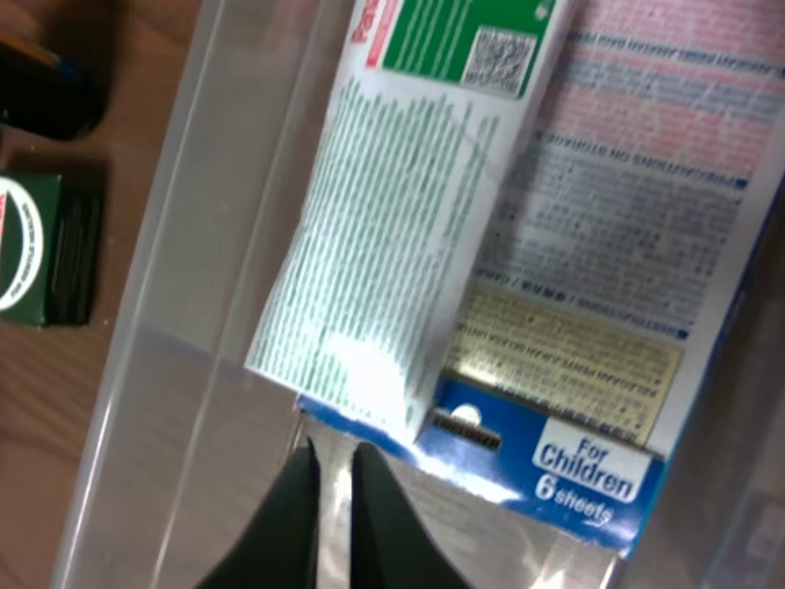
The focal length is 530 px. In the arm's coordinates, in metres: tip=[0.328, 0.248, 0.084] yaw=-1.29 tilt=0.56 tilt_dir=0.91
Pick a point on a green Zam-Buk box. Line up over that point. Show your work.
Green Zam-Buk box: pixel (23, 223)
Where the gripper would land: (382, 440)
Error right in the image ≈ -0.160 m
Error up in the image ≈ 0.063 m
Image right, in the arm's axes = (cos(yaw), sin(yaw)) = (cos(-1.29), sin(-1.29)) = (0.277, -0.961)
Image up, in the arm's axes = (-sin(yaw), cos(yaw)) = (0.961, 0.277)
Move = error right × image right + error up × image up = -0.160 × (0.277, -0.961) + 0.063 × (0.961, 0.277) = (0.016, 0.171) m
New position = tip + move = (0.328, 0.248) + (0.016, 0.171) = (0.344, 0.419) m
Length of the move = √(0.016² + 0.171²) = 0.172 m
Already lined up (within 0.02 m)? 0.172 ≥ 0.02, so no
